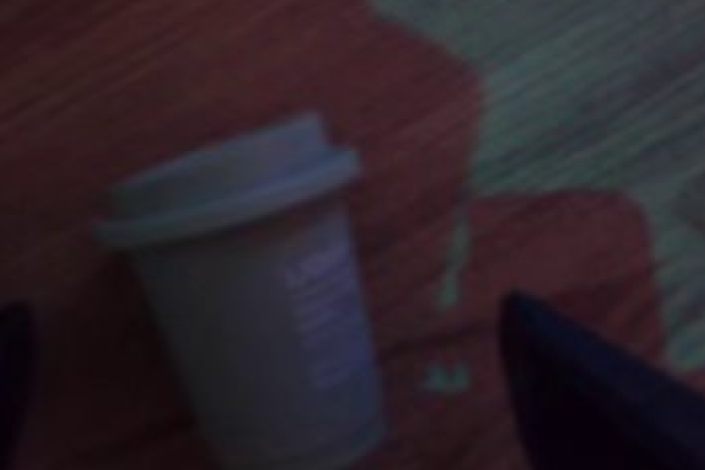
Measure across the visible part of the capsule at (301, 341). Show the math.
Actual size ≈ 4.4 cm
Edges: (204, 146), (359, 457)
Size in pixels = √((359 − 204)² + (457 − 146)²) = 347 px
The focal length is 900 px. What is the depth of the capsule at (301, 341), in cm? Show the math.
Depth = focal length × actual size / size in pixels = 900 × 4.4 / 347 = 11.4 cm
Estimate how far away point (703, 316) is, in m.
0.147
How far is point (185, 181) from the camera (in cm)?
11.0
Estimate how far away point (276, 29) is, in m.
0.148
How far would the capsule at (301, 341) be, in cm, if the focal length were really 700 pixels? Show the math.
Depth = focal length × actual size / size in pixels = 700 × 4.4 / 347 = 8.9 cm
